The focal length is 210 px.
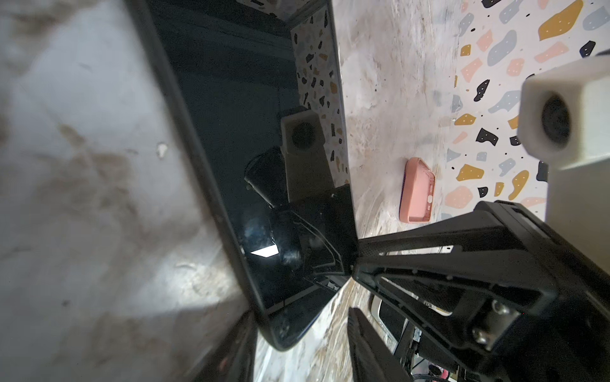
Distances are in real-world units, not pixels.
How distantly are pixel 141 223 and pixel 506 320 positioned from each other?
15.1cm

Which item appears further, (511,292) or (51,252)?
(511,292)

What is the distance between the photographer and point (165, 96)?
6.3 centimetres

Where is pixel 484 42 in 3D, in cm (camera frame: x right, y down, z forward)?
(40.7, -32.8, 47.5)

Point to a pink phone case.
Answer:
[417,192]

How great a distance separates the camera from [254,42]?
0.266 feet

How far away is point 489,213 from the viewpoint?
126mm

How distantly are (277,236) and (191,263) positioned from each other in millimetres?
36

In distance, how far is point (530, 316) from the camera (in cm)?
9.1

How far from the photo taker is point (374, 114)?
0.173 meters

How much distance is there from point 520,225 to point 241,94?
0.504ft

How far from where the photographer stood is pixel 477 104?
50.3 centimetres

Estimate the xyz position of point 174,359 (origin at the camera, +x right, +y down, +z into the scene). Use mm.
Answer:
(-43, 50, 73)

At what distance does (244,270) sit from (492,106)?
653 millimetres

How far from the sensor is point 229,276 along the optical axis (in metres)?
0.086

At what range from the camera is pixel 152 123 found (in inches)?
2.42

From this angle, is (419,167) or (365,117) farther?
(419,167)

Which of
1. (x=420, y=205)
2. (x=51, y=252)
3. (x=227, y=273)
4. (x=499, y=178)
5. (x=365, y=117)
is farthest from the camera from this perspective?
(x=499, y=178)
